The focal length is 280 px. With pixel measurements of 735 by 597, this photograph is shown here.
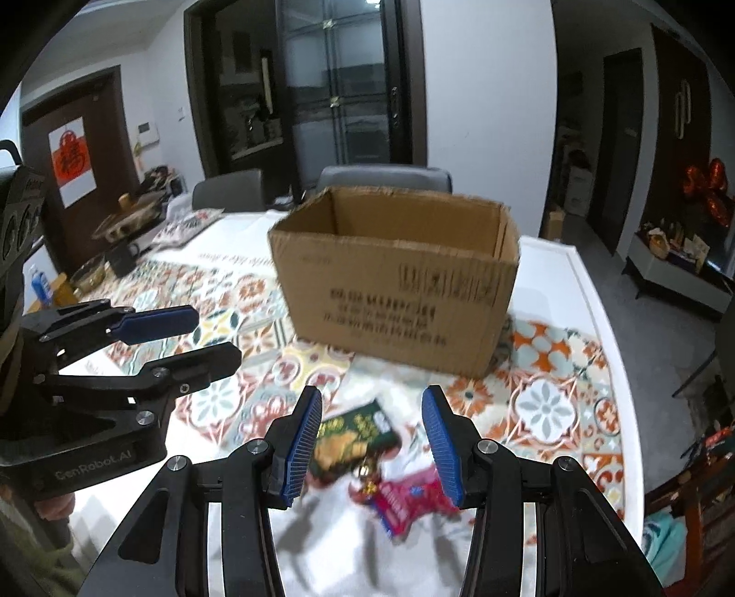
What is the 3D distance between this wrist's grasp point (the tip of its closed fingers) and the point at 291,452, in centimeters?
5.6

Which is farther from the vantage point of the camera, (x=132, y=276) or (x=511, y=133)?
(x=511, y=133)

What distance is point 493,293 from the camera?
0.212 meters

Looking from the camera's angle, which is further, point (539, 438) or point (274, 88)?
point (274, 88)

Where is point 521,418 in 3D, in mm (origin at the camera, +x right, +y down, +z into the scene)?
(156, 106, 251)

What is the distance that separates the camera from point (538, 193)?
108.9 cm

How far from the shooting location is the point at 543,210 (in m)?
1.158

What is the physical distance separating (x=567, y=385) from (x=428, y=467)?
0.197 m

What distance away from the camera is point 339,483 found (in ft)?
0.726

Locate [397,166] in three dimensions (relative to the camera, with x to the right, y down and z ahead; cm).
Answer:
(6.7, -39.1, 66.1)

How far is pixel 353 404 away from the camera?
28.5cm

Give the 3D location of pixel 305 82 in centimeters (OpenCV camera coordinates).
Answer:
(-36.9, -130.6, 115.0)

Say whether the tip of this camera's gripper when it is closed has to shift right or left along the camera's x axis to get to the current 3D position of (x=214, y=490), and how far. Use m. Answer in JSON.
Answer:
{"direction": "left", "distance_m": 0.048}

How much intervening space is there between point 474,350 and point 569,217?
3.394m

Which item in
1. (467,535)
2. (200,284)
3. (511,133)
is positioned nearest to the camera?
(467,535)

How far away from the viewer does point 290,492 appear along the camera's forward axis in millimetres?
69

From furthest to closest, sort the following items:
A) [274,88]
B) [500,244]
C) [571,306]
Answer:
1. [274,88]
2. [571,306]
3. [500,244]

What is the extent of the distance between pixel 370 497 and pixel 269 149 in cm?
269.4

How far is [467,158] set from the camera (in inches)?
44.04

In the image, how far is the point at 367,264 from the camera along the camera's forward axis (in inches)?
9.36

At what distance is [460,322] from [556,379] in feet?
0.533

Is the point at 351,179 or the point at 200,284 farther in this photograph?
the point at 351,179

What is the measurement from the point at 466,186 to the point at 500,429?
125.9 centimetres

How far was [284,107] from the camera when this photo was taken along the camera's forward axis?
1.279m

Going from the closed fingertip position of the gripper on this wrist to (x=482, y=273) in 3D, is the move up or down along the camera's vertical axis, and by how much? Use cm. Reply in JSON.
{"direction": "up", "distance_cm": 6.9}

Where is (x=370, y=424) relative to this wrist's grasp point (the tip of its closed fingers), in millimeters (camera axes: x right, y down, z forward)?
(-2, 62, 118)

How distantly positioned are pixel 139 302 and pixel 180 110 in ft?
6.180
